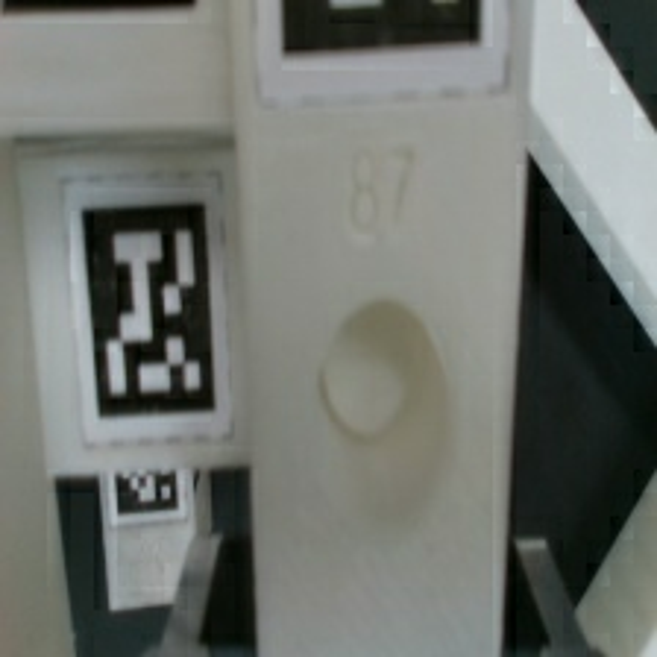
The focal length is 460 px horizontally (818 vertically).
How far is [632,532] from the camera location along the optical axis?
7.52 inches

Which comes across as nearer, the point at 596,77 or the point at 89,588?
the point at 596,77

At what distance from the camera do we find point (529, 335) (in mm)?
184

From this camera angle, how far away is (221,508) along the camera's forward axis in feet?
0.625

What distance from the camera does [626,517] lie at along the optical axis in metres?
0.195

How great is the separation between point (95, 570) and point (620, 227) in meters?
0.212

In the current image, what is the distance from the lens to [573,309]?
0.182m

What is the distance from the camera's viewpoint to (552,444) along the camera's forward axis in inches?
7.48

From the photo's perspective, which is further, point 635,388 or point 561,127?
point 635,388

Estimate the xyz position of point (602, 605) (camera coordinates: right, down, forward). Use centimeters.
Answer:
(11.0, 6.5, 19.0)

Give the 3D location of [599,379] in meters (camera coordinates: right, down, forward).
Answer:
(0.107, 0.013, 0.186)

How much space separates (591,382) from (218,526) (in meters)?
0.155

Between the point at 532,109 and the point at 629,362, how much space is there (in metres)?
0.083

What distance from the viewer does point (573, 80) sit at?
0.141m

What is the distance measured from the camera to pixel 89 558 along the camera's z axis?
0.195 meters

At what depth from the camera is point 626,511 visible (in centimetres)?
19.4

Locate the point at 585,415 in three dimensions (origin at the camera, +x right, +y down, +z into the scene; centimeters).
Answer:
(10.2, 2.1, 18.8)

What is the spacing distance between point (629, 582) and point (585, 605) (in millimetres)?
20

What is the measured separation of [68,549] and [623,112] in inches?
8.88

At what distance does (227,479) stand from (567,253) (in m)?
0.143

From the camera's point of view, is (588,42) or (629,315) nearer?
(588,42)
